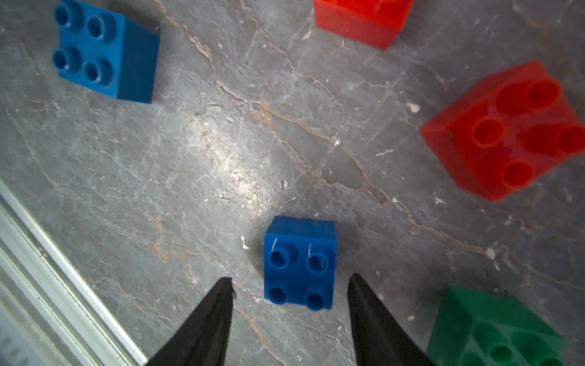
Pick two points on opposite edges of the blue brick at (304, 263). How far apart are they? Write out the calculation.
Actual span ≈ 3.0 cm
Edge pixels: (264, 260), (335, 266)
Span in the image = √((335 - 264)² + (266 - 260)²) = 71 px
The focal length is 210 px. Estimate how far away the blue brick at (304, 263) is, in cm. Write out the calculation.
Distance from the camera = focal length × actual span / span in the image = 210 × 3.0 / 71 = 8.9 cm
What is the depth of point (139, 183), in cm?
11.9
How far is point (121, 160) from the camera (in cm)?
11.8
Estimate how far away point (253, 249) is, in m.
0.114
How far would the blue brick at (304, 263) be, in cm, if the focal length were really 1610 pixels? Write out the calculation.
Distance from the camera = focal length × actual span / span in the image = 1610 × 3.0 / 71 = 68.0 cm
